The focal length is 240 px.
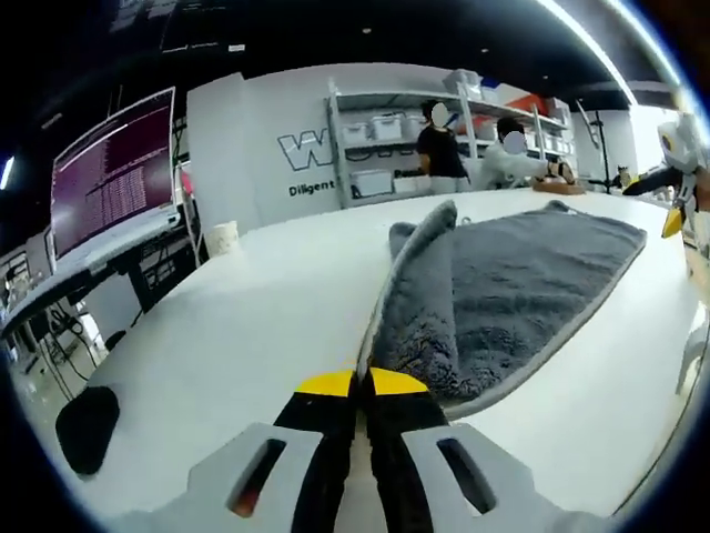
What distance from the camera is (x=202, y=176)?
2065 mm

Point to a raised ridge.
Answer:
[427, 239]

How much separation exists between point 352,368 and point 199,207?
9.061ft

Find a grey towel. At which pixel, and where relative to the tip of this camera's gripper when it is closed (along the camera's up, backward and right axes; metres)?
(523, 277), offset (0.039, -0.073, 0.168)

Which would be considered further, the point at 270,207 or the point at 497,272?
the point at 270,207

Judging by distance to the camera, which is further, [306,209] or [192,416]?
[306,209]

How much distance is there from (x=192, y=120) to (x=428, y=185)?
290.9 cm

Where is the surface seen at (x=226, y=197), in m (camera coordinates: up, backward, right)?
(0.768, -2.241, -1.478)

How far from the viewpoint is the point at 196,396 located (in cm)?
12.0

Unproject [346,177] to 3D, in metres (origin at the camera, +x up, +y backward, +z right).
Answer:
(0.830, -2.087, -0.122)

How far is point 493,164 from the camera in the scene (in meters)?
1.42

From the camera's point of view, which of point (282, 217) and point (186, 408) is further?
point (282, 217)

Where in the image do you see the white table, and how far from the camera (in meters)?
(255, 321), 0.218 meters

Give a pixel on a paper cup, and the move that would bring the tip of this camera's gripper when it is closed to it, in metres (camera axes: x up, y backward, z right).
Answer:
(222, 235), offset (0.136, -0.458, -0.386)

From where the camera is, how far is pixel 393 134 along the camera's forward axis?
6.640ft

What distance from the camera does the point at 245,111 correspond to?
6.827ft

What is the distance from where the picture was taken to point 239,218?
2343mm

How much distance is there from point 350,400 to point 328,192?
9.009ft

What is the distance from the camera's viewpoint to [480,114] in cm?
256.3

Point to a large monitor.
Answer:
(111,172)

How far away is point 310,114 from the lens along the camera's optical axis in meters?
2.32

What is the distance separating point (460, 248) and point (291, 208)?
2.55 meters
